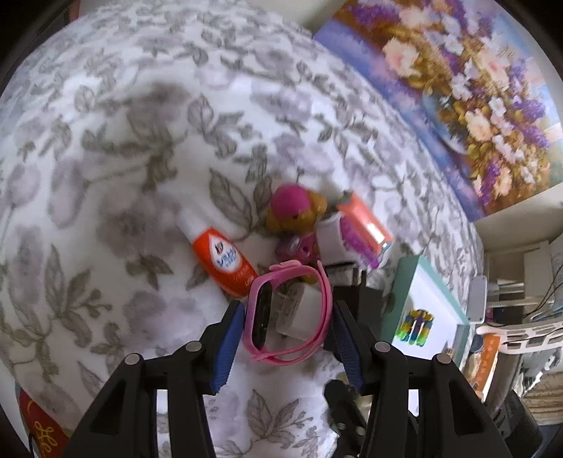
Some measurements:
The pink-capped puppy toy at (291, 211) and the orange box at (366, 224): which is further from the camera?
The orange box.
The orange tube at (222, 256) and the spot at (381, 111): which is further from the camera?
The spot at (381, 111).
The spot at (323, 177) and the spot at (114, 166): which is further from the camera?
The spot at (323, 177).
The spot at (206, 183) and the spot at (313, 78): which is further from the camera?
The spot at (313, 78).
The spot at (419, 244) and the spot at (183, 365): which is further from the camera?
The spot at (419, 244).
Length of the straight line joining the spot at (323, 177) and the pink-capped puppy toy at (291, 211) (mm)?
82 millimetres.
